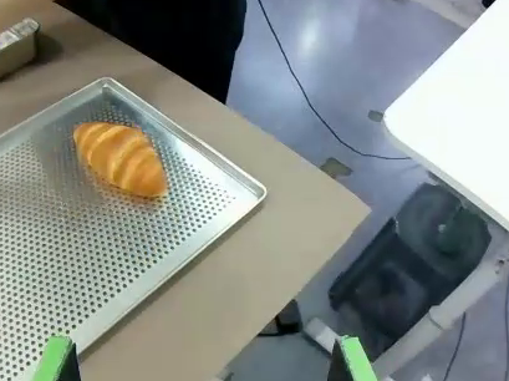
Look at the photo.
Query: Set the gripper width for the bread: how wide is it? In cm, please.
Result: 6.9
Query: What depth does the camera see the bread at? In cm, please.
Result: 48.9
